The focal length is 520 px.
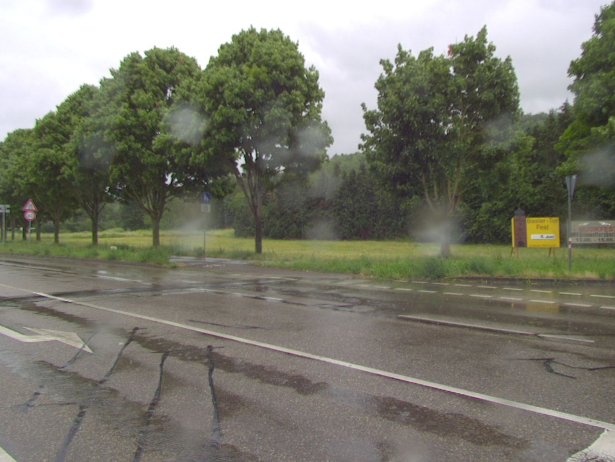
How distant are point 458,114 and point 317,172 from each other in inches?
304

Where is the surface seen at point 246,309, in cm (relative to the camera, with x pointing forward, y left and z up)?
(957, 112, -141)

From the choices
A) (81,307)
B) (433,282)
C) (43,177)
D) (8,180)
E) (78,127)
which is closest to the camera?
(81,307)

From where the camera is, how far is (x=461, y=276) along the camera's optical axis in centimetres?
1571

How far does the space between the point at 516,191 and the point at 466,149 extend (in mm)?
23983

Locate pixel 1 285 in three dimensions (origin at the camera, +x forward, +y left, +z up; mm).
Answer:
(13993, 8114, -1403)

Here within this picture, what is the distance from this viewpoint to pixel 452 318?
21.2 m

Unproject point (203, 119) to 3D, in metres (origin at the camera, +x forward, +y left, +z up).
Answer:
(23.04, 4.58, 4.80)

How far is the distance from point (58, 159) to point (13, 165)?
22492mm

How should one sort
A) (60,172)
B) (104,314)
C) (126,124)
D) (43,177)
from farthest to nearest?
(60,172), (43,177), (126,124), (104,314)

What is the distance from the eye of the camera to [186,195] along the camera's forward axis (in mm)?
31942

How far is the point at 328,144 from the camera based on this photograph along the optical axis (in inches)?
989

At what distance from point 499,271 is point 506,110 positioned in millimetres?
8119

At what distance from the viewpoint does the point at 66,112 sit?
37.5 metres

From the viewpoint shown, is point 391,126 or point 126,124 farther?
point 126,124

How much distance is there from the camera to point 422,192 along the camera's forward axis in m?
21.9

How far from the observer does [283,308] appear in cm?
977

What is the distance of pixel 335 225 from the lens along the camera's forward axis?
200 ft

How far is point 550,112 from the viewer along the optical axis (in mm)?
46973

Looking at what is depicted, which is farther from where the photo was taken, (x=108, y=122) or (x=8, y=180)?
(x=8, y=180)

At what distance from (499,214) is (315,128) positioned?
28.4m

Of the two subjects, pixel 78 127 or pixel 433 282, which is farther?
pixel 78 127

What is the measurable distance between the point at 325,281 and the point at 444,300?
4286 millimetres
